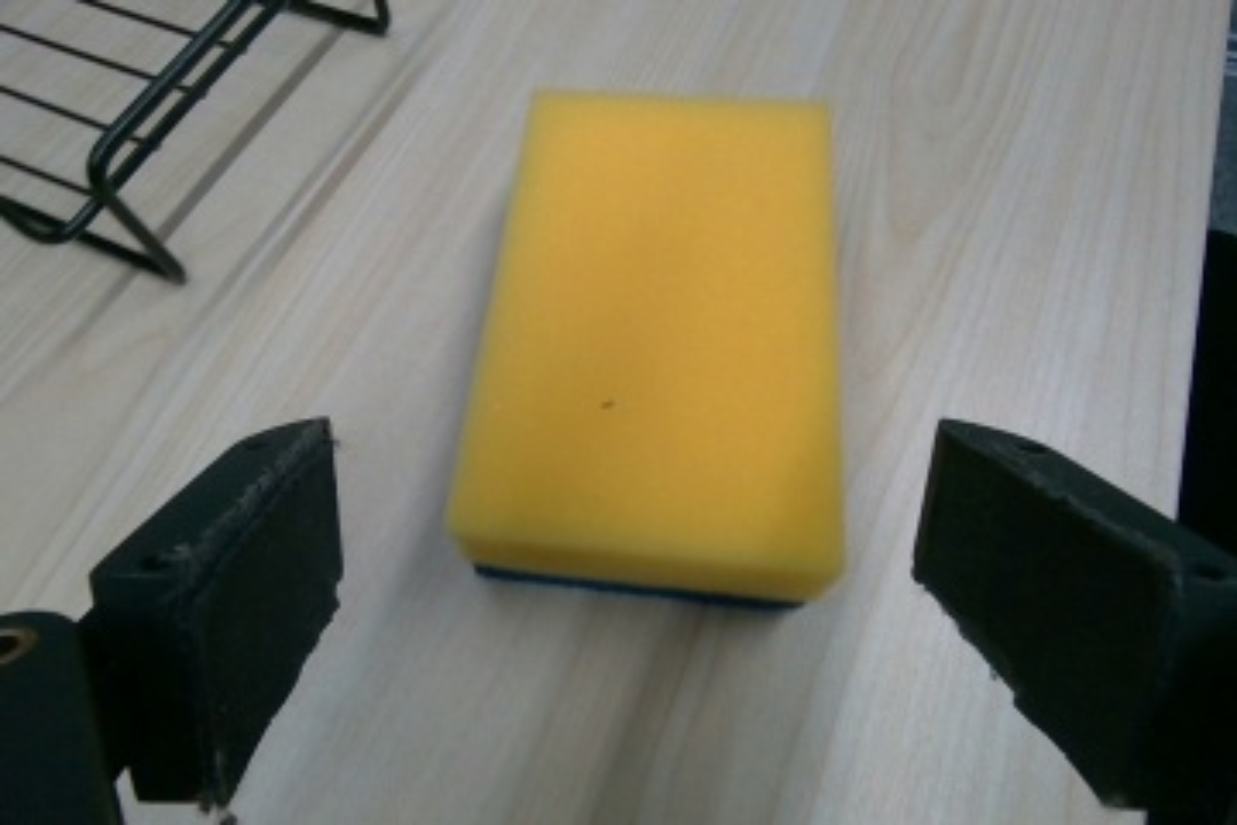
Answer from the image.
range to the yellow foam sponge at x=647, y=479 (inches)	5
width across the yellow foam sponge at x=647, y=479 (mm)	68
